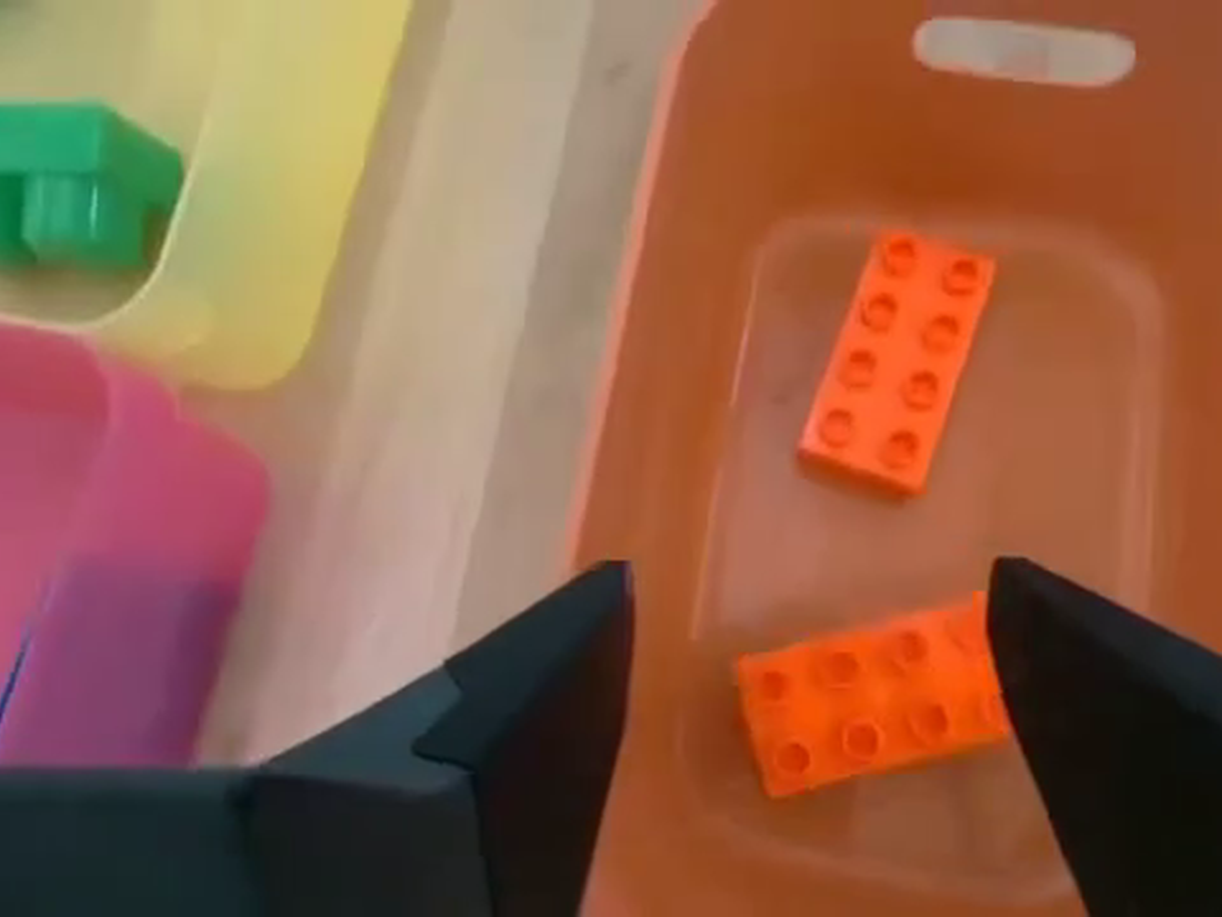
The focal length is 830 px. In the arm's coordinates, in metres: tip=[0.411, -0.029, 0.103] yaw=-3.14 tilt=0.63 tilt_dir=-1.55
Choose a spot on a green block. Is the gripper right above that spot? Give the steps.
Green block: at (52, 182)
Where the gripper would land: (786, 648)
Offset right in the picture ≈ -0.192 m
Offset up in the picture ≈ 0.119 m
Picture right, in the arm's axes = (cos(yaw), sin(yaw)) = (cos(-3.14), sin(-3.14)) = (-1.000, -0.002)
Picture up, in the arm's axes = (-sin(yaw), cos(yaw)) = (0.002, -1.000)
Move = offset right * picture right + offset up * picture up = -0.192 * (-1.000, -0.002) + 0.119 * (0.002, -1.000) = (0.192, -0.119) m
New position = tip + move = (0.411, -0.029) + (0.192, -0.119) = (0.603, -0.148) m
Distance to move = sqrt(0.192^2 + (-0.119)^2) = 0.226 m
Lined up (within 0.02 m)? 0.226 >= 0.02, so no
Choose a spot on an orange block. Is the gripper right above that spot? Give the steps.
Orange block: at (877, 419)
Where the gripper would land: (786, 648)
Offset right in the picture ≈ 0.023 m
Offset up in the picture ≈ 0.054 m
Picture right, in the arm's axes = (cos(yaw), sin(yaw)) = (cos(-3.14), sin(-3.14)) = (-1.000, -0.002)
Picture up, in the arm's axes = (-sin(yaw), cos(yaw)) = (0.002, -1.000)
Move = offset right * picture right + offset up * picture up = 0.023 * (-1.000, -0.002) + 0.054 * (0.002, -1.000) = (-0.023, -0.054) m
New position = tip + move = (0.411, -0.029) + (-0.023, -0.054) = (0.388, -0.083) m
Distance to move = sqrt((-0.023)^2 + (-0.054)^2) = 0.059 m
Lined up (within 0.02 m)? 0.059 >= 0.02, so no
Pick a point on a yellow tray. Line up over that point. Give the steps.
Yellow tray: at (250, 77)
Where the gripper would land: (786, 648)
Offset right in the picture ≈ -0.122 m
Offset up in the picture ≈ 0.125 m
Picture right, in the arm's axes = (cos(yaw), sin(yaw)) = (cos(-3.14), sin(-3.14)) = (-1.000, -0.002)
Picture up, in the arm's axes = (-sin(yaw), cos(yaw)) = (0.002, -1.000)
Move = offset right * picture right + offset up * picture up = -0.122 * (-1.000, -0.002) + 0.125 * (0.002, -1.000) = (0.122, -0.125) m
New position = tip + move = (0.411, -0.029) + (0.122, -0.125) = (0.533, -0.154) m
Distance to move = sqrt(0.122^2 + (-0.125)^2) = 0.175 m
Lined up before moving (within 0.02 m)? 0.175 >= 0.02, so no
